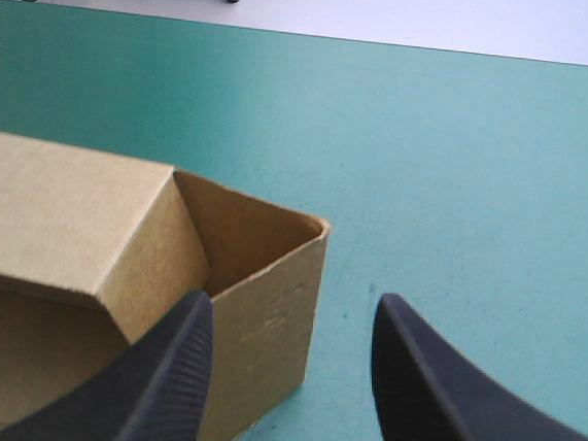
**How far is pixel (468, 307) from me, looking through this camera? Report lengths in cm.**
Pixel (468, 307) sits about 46.8 centimetres away.

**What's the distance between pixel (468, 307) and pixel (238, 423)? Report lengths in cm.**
Best guess: 22.6 centimetres.

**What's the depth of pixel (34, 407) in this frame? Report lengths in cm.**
Somewhere near 40.6 centimetres.

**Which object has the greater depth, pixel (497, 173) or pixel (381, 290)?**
Pixel (497, 173) sits farther back.

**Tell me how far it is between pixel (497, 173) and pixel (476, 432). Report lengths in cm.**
Estimated: 52.8 centimetres.

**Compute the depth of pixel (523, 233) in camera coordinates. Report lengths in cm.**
Its depth is about 51.4 centimetres.

